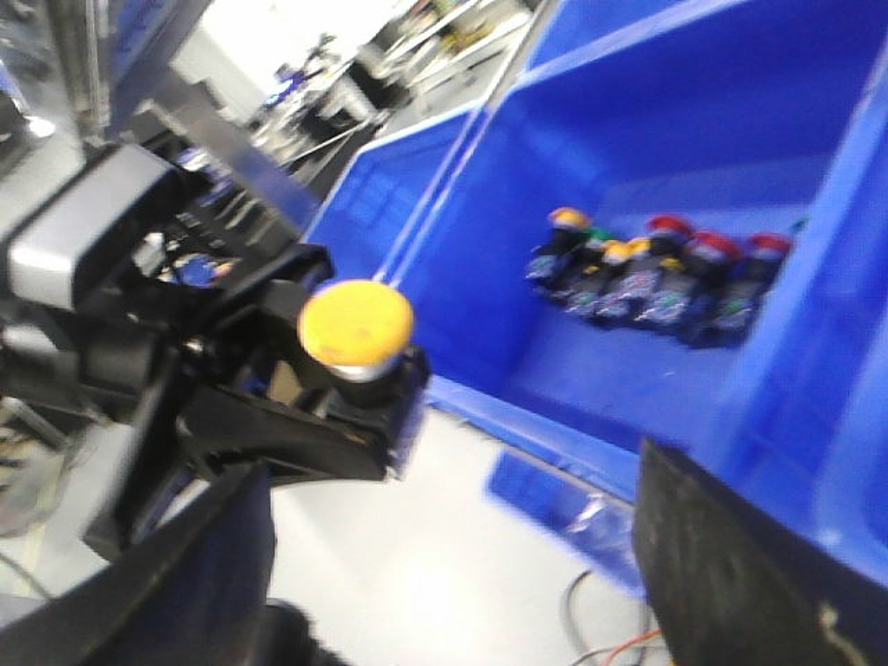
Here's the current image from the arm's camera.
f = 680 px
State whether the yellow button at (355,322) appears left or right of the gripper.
Left
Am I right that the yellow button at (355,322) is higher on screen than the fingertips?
Yes
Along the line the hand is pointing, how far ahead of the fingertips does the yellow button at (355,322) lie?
Approximately 113 millimetres
